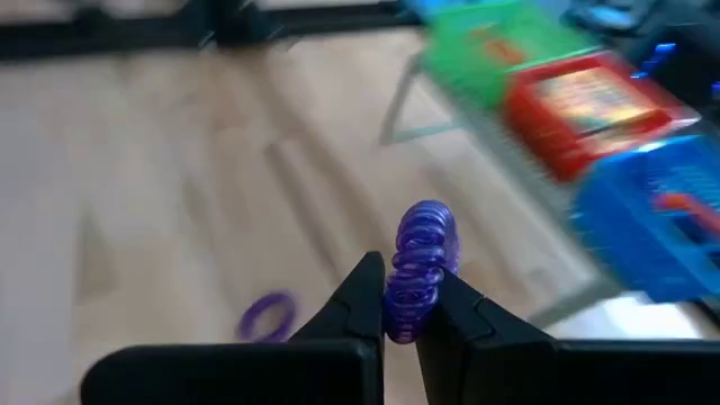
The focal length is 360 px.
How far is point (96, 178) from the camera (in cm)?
38.0
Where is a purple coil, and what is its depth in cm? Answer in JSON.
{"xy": [425, 242], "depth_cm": 9.3}
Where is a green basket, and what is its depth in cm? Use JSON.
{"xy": [458, 62], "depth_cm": 37.2}
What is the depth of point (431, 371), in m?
0.078
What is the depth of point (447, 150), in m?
0.534
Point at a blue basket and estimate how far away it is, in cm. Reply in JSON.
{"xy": [658, 249], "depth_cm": 24.4}
